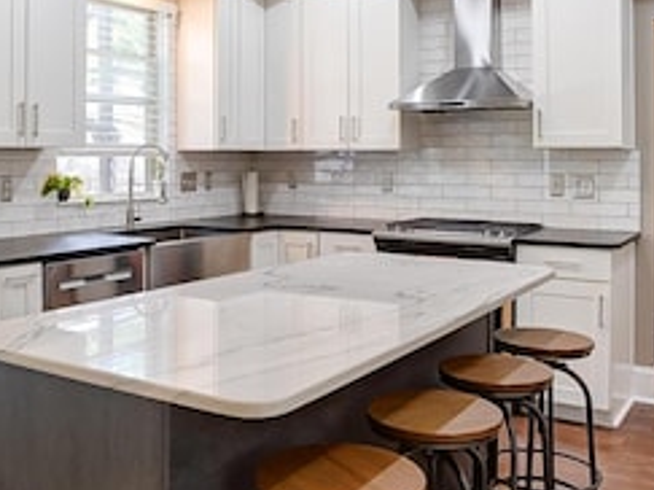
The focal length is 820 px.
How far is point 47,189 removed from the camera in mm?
4318

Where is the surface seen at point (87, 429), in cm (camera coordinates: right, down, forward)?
(-52, 39, 172)

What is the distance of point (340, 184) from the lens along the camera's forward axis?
18.9 feet

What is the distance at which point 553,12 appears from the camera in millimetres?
4586

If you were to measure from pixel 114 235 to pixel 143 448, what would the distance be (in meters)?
2.80

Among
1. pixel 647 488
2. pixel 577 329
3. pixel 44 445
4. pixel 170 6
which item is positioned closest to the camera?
pixel 44 445

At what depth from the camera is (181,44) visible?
518 cm

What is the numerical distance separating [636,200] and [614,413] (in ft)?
3.88

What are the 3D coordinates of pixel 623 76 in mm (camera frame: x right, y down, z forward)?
(1550, -909, 4490)

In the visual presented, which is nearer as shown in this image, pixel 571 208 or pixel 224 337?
pixel 224 337

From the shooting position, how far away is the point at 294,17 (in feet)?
17.7

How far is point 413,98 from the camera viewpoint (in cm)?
496

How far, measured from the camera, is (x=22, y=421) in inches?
72.1

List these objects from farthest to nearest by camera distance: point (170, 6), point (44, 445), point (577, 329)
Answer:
point (170, 6) > point (577, 329) > point (44, 445)

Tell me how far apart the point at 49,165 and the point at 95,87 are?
0.60 metres

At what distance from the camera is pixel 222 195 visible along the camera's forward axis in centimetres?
582

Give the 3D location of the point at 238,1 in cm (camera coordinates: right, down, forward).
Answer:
(-59, -160, 522)

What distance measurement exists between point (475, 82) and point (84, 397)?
3601 millimetres

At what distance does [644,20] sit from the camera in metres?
4.75

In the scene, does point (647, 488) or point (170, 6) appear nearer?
point (647, 488)

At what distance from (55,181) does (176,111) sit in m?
1.16

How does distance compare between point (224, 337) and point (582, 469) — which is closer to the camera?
point (224, 337)

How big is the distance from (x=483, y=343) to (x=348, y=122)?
94.7 inches
